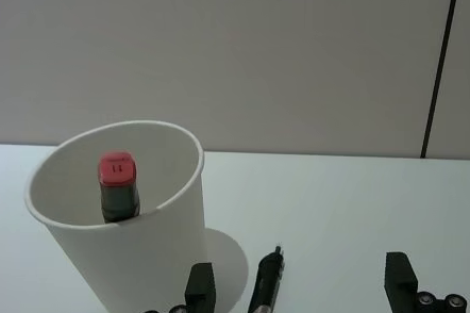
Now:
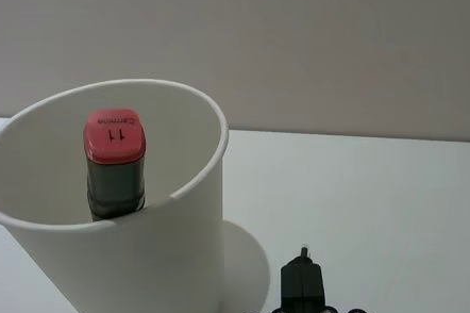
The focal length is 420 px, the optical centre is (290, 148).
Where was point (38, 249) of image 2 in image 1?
[67, 243]
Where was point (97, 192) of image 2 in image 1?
[106, 203]
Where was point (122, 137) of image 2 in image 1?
[121, 170]
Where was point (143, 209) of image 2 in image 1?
[138, 215]
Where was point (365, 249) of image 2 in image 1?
[320, 248]
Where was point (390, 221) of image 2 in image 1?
[343, 225]
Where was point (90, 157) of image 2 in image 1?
[101, 181]
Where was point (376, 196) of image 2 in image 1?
[334, 205]
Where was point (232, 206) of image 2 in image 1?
[214, 214]
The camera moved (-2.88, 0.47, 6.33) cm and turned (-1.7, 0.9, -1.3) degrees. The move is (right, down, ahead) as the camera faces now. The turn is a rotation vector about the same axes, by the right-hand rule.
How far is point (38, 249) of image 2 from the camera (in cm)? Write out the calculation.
Match in image 1: (67, 243)
Lens distortion: small
With the camera's turn undone = (67, 243) rotated by (1.7, -0.9, 1.3) degrees = (58, 226)
Shift in y = 226 − 249 = -23 px
Pixels from centre = 226 − 148 = 78 px
Depth = (focal length × move down − pixels from centre × move ahead) / shift = (420 × 0.47 − 78 × 6.33) / (-23) = (197.4 − 493.74) / (-23) = -296.34 / (-23) = 12.9 cm
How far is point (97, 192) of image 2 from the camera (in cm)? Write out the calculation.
Match in image 1: (106, 203)
Lens distortion: small
With the camera's turn undone = (106, 203) rotated by (1.7, -0.9, 1.3) degrees = (98, 186)
Shift in y = 186 − 192 = -6 px, too small to triangulate
Depth by eye ≈ 10.7 cm
